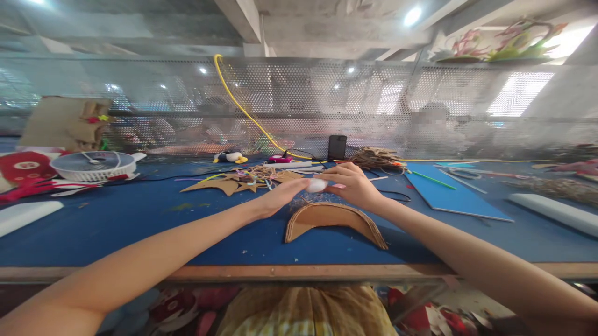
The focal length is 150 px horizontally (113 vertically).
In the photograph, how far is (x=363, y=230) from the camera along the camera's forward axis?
0.28 m

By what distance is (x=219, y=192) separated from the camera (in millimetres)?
423

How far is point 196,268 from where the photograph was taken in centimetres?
21.7

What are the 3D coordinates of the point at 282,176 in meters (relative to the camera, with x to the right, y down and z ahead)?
(-0.067, 0.043, 0.513)

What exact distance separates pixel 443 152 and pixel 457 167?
26.8cm

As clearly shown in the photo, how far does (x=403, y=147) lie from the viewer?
31.95 inches

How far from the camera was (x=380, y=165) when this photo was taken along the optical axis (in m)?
0.58

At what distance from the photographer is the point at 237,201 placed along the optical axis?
0.39 metres

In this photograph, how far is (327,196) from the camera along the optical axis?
0.41 m

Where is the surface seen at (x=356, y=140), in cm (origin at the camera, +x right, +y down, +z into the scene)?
(25.7, -16.5, 68.5)

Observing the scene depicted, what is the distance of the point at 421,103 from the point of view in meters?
0.59

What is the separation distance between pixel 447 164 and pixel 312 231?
0.80 metres

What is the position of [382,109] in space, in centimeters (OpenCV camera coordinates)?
(33.6, -31.9, 61.2)

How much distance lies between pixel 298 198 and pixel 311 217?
0.295ft

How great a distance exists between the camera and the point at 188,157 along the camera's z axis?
0.71 metres

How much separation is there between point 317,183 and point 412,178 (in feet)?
1.45

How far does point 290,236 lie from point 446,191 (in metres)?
0.49

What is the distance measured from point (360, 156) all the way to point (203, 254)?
0.63 meters
